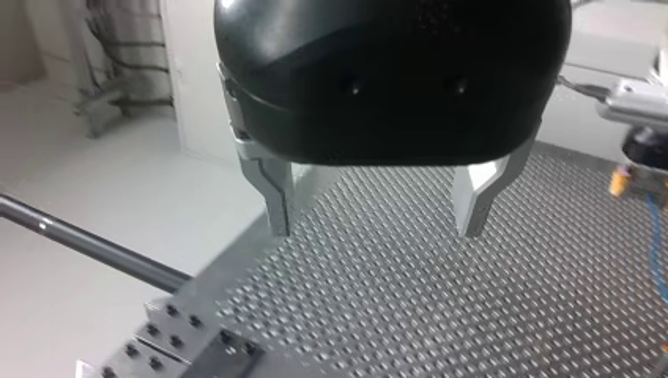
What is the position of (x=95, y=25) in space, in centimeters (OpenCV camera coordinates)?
(-106.1, -77.5, 208.9)

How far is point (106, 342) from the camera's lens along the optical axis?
137.5 centimetres

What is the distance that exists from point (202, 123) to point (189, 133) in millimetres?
97

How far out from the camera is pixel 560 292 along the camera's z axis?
0.599 metres

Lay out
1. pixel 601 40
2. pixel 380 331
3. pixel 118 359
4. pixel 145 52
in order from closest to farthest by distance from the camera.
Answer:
pixel 118 359, pixel 380 331, pixel 601 40, pixel 145 52

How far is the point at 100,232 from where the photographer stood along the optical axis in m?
1.689

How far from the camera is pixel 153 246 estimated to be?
164.8 centimetres

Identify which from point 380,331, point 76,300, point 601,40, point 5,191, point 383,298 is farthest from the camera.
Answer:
point 5,191

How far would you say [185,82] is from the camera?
1.892 meters

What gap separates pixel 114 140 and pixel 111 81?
0.277 meters

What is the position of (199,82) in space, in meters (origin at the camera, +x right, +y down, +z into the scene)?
(-0.543, -0.470, 1.860)

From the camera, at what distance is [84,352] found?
134.5cm

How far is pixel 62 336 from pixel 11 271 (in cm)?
35.8

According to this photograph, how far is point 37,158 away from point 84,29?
23.35 inches

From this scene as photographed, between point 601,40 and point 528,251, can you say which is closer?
point 528,251

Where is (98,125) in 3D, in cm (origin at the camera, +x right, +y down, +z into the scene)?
(-109.4, -35.8, 218.5)

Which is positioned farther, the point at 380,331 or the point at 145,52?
the point at 145,52

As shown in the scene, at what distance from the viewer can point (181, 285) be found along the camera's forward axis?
592mm

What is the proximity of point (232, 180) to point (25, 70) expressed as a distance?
4.178 feet

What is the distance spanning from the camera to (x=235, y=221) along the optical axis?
1.782m

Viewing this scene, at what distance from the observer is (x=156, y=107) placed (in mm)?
2339

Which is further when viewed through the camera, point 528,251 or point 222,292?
point 528,251
